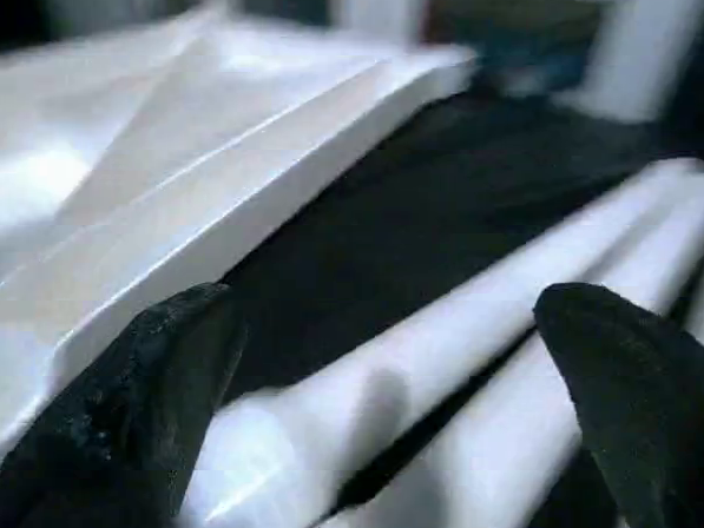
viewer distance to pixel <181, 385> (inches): 2.9
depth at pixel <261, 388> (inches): 8.0
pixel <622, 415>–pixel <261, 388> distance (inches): 6.2
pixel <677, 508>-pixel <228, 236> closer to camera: pixel <677, 508>
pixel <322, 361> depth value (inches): 8.5
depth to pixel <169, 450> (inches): 2.7
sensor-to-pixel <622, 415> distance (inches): 2.9
